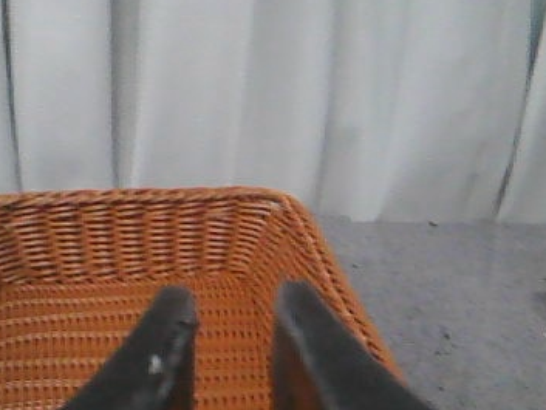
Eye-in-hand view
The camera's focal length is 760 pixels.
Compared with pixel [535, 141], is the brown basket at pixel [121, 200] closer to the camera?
yes
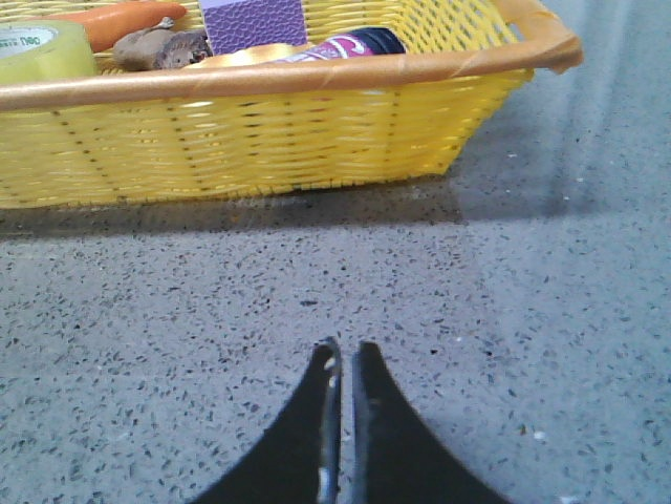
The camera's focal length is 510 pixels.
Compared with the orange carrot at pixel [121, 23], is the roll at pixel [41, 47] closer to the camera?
yes
